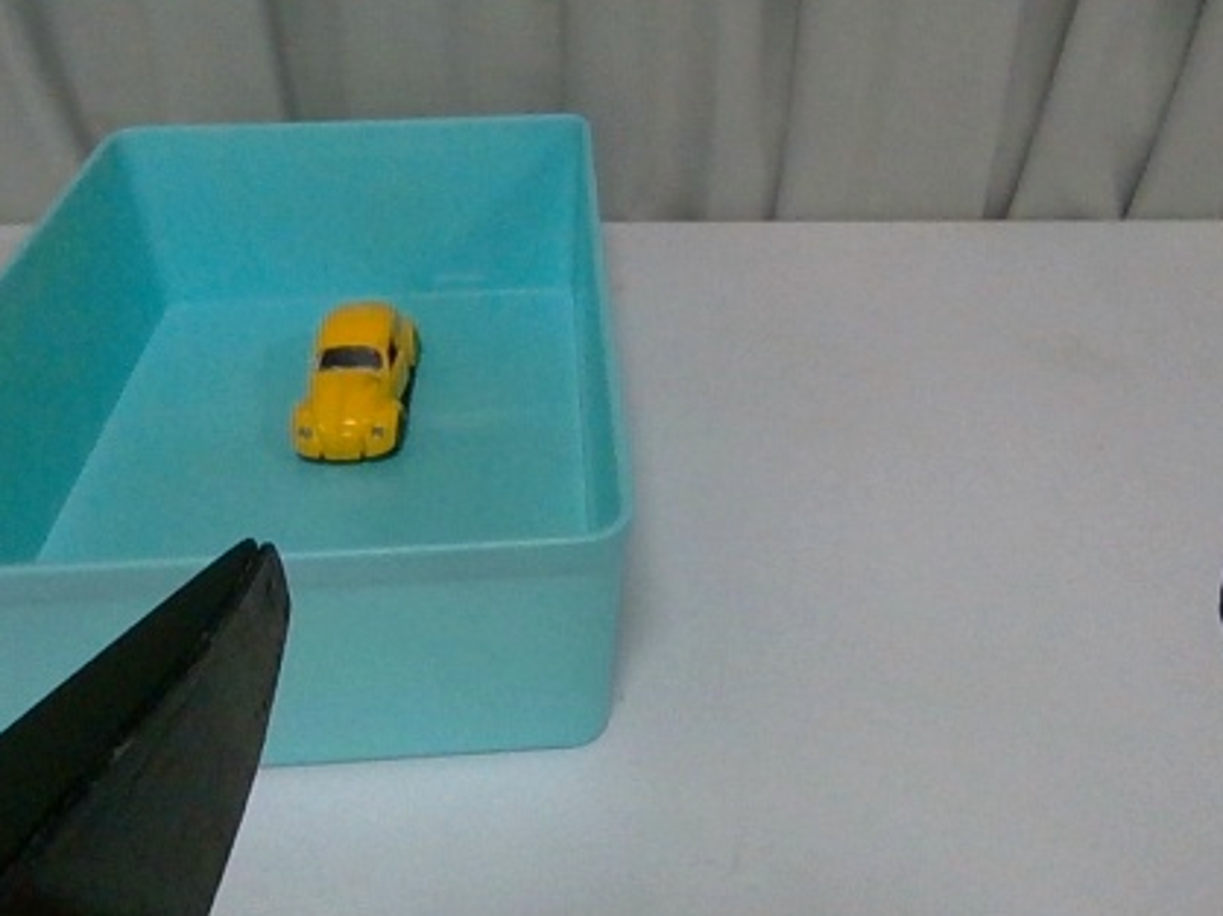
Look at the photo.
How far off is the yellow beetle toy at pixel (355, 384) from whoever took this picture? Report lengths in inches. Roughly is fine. 20in.
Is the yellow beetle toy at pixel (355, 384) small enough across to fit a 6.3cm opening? Yes.
